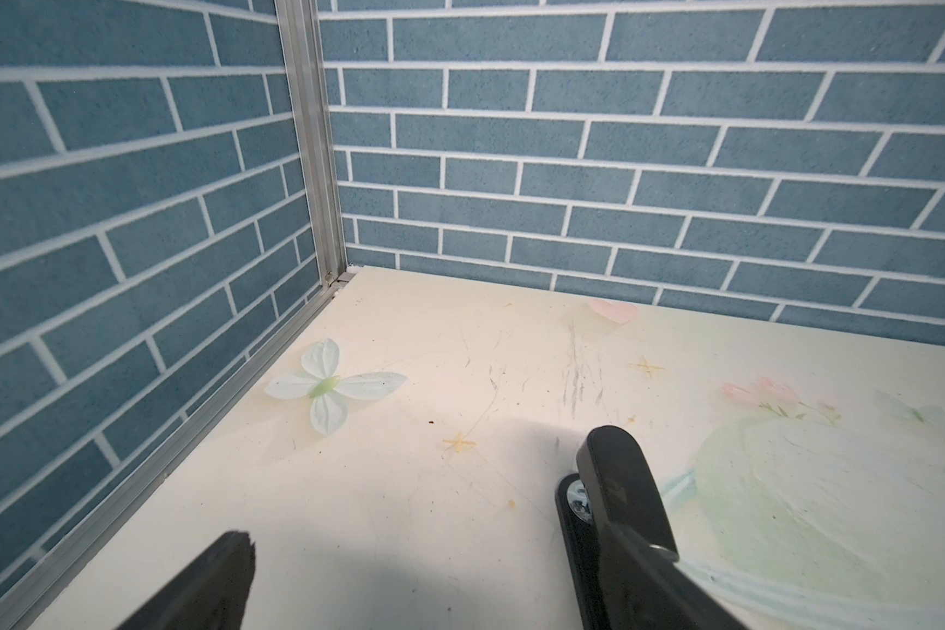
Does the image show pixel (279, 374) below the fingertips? No.
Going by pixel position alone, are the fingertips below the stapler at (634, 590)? No.
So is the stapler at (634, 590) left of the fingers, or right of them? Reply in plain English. From what I can see, right.
